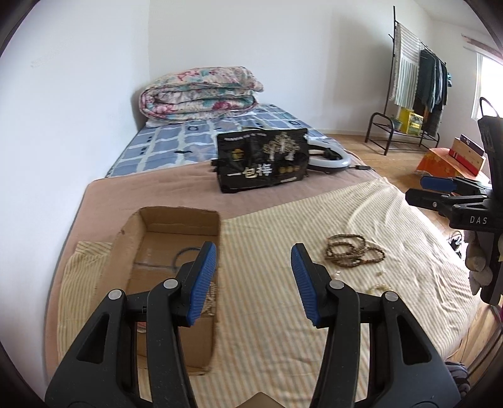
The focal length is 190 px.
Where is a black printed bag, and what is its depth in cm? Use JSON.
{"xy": [262, 160], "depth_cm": 46.1}
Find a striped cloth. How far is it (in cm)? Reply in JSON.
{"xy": [283, 314], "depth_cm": 24.1}
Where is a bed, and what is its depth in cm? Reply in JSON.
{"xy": [151, 195], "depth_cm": 45.4}
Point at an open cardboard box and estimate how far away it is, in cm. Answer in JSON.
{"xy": [179, 220], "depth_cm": 33.5}
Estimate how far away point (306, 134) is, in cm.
46.4
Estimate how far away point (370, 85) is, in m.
1.615
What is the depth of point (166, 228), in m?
0.342
